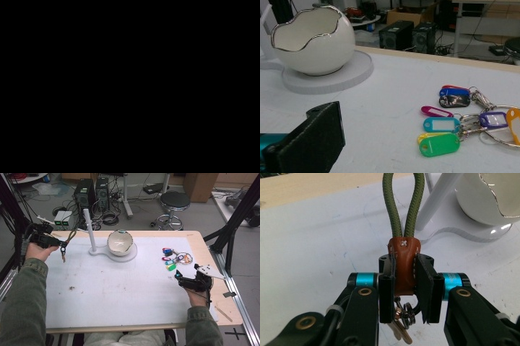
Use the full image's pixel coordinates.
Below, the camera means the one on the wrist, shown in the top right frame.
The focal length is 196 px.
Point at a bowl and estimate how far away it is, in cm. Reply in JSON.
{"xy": [311, 40], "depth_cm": 28.6}
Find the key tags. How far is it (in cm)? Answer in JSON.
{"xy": [445, 125], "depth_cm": 25.0}
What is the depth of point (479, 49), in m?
2.196
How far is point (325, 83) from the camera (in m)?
0.324
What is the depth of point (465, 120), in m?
0.261
